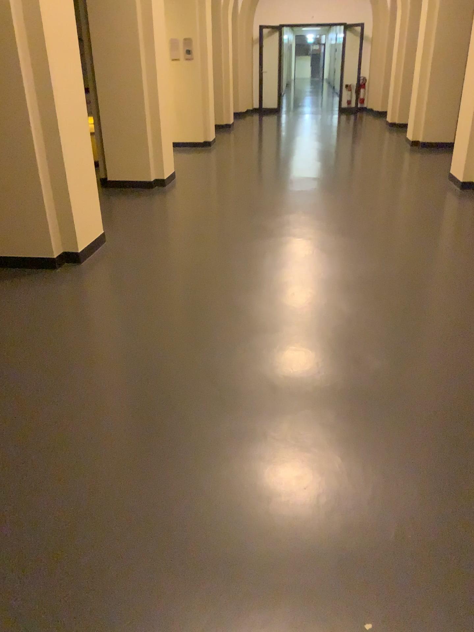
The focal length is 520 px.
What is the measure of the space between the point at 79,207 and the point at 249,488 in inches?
114

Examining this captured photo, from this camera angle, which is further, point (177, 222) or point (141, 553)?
point (177, 222)

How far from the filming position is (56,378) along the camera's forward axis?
2.54 m

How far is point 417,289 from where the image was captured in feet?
11.3

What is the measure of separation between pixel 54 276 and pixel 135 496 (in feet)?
7.65

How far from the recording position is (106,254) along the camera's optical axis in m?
4.16

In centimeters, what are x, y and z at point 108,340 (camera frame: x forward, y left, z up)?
(287, 70, -17)

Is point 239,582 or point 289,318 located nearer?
point 239,582

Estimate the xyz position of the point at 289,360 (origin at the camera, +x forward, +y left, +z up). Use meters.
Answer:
(2.66, -0.27, -0.26)

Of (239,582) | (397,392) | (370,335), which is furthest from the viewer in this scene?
(370,335)

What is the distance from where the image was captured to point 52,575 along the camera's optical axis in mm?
1565

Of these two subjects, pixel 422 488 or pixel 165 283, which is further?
pixel 165 283

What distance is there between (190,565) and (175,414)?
759 millimetres

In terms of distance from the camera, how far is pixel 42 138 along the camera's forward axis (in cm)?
359

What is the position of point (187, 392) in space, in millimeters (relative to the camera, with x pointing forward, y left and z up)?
(2410, 223, -384)

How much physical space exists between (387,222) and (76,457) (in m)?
3.66

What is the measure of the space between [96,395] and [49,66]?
91.5 inches

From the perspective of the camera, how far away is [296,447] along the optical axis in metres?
2.07

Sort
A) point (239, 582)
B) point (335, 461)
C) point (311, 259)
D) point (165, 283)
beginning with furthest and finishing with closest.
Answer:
point (311, 259), point (165, 283), point (335, 461), point (239, 582)

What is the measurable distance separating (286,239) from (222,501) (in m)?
2.87

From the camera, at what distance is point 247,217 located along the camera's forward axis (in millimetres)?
4898

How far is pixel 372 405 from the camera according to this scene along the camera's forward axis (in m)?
2.31

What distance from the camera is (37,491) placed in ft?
6.11
